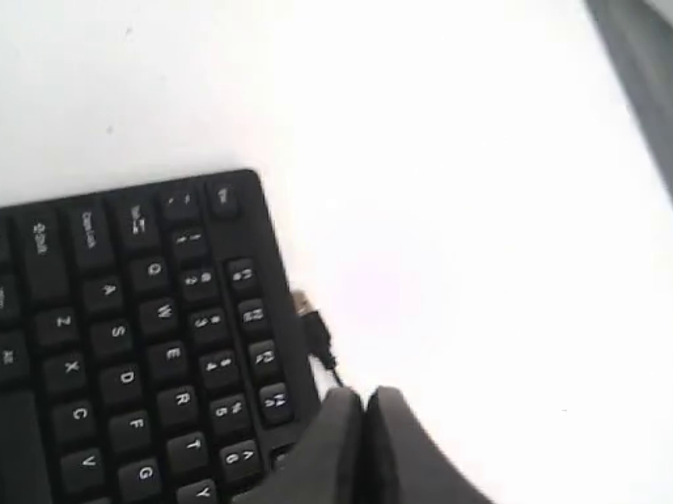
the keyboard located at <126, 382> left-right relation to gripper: Left.
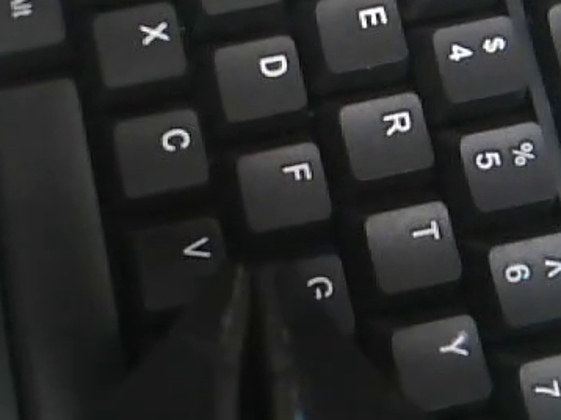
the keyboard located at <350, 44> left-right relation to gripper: Right.
